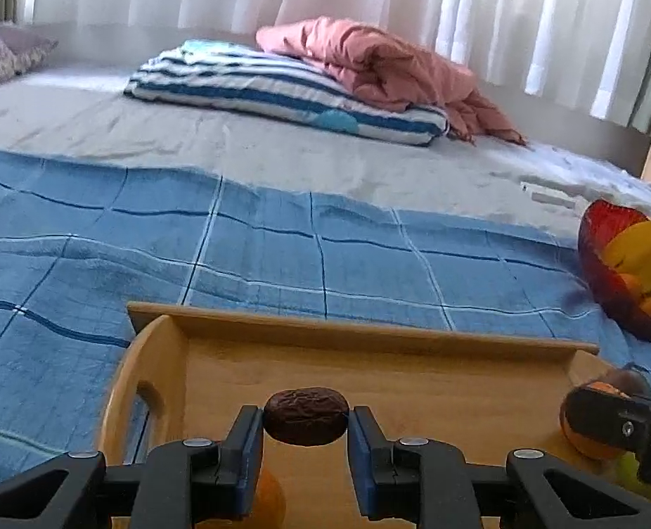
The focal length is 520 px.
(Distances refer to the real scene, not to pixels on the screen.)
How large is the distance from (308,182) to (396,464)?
0.649 m

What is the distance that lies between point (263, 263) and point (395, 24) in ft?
4.482

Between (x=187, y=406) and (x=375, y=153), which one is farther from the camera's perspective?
(x=375, y=153)

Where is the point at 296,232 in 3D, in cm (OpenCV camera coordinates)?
(-2.9, -3.3, 53.2)

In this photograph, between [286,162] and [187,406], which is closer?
[187,406]

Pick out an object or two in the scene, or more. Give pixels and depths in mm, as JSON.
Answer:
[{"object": "small wrinkled dark brown fruit", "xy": [306, 416], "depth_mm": 149}, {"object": "pink quilt", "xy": [382, 60], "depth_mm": 1077}, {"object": "wooden tray", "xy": [361, 335], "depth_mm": 362}, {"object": "blue checked cloth", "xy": [30, 271], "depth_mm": 357}, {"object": "striped folded blanket", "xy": [283, 88], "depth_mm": 1067}]

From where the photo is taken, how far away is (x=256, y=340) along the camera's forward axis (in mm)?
348

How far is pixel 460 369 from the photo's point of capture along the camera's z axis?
0.371 m

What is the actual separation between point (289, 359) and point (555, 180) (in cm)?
99.9

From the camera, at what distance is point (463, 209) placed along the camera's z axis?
77.2cm

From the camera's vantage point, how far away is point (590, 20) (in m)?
1.538

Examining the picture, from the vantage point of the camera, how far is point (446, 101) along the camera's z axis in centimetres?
131.4

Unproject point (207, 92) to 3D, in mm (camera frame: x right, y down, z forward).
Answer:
(-246, -365, 1050)

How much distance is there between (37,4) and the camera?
1346 mm

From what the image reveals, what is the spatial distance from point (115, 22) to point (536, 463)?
1708 mm

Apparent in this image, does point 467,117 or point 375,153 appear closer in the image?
point 375,153

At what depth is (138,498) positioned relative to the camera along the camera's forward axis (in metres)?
0.075

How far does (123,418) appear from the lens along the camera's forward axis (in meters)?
0.224
